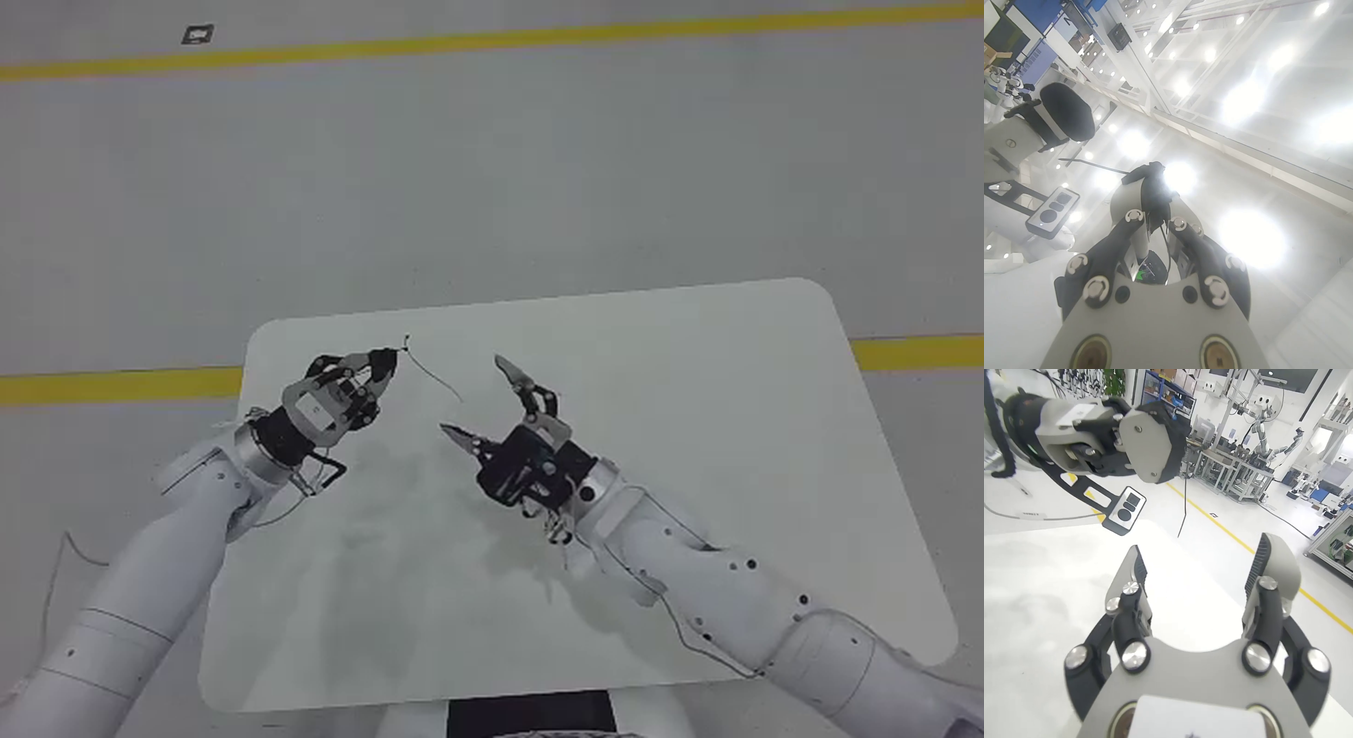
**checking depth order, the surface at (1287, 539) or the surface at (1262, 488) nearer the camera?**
That would be the surface at (1287, 539).

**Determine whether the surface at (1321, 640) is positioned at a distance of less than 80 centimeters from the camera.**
No

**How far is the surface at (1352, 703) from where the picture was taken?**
Around 90.4 centimeters.

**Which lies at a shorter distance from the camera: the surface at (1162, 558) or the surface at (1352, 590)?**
The surface at (1162, 558).

